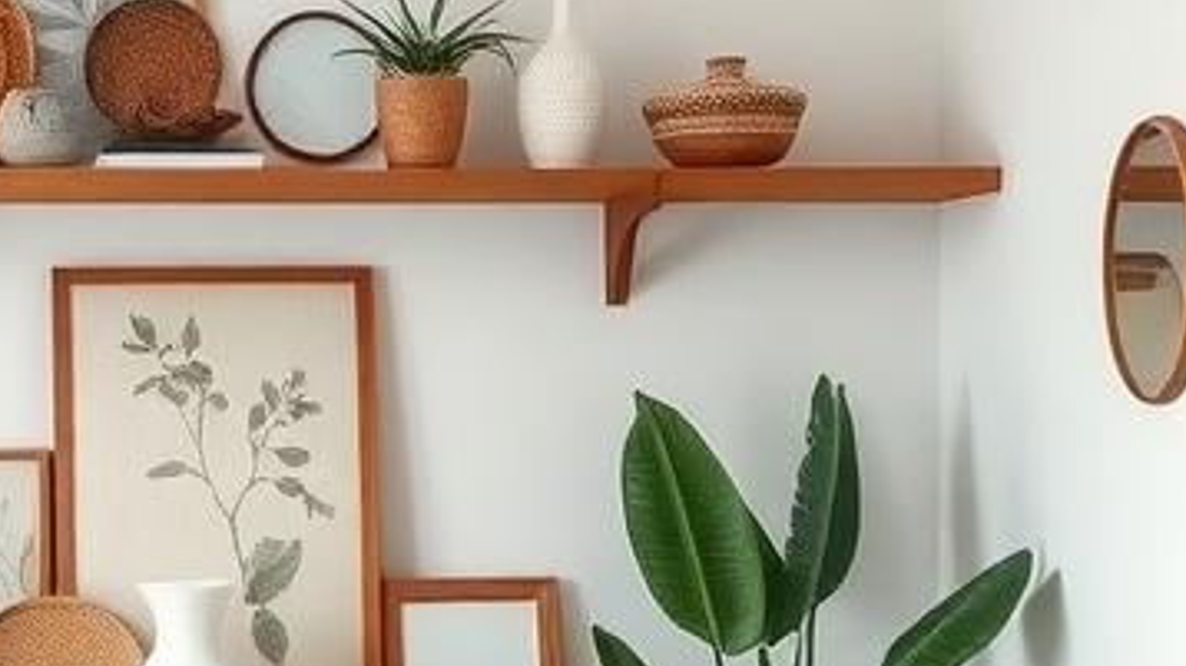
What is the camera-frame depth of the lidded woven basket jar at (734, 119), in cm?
500.8
